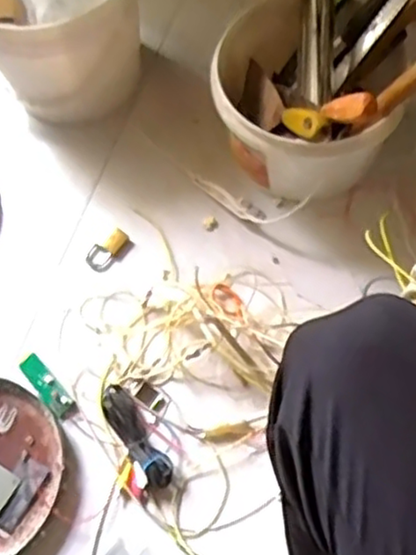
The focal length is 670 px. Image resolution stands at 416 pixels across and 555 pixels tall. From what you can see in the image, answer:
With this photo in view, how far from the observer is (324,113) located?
0.695 metres

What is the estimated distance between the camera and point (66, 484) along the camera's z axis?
0.755 m

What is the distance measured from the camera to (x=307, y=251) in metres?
0.842

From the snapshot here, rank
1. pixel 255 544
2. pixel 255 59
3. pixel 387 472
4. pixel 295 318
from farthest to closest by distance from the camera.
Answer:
1. pixel 255 59
2. pixel 295 318
3. pixel 255 544
4. pixel 387 472

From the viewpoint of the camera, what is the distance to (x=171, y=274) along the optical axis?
833 millimetres

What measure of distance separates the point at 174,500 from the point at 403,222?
0.433 meters

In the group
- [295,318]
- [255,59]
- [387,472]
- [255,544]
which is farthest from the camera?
[255,59]

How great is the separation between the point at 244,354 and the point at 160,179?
278 mm

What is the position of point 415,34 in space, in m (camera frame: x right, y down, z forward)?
(0.316, -0.369, 0.988)

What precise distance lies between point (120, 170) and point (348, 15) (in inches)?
13.81

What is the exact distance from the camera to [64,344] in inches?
31.65

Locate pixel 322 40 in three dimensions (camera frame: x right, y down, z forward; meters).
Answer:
(0.132, -0.274, 0.756)

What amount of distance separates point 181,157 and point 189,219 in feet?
0.292

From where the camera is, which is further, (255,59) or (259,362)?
(255,59)

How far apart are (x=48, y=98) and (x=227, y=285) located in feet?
1.072

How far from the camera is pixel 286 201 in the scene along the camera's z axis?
865 millimetres

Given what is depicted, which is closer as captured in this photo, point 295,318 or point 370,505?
point 370,505

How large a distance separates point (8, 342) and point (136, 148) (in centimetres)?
29.8

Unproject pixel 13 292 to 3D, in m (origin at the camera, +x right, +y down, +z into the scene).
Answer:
(-0.234, 0.017, 0.828)

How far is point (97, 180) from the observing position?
0.891 meters

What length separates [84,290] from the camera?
832 mm

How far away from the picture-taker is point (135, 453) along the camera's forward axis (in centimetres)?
74.6

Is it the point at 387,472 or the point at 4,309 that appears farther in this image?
the point at 4,309
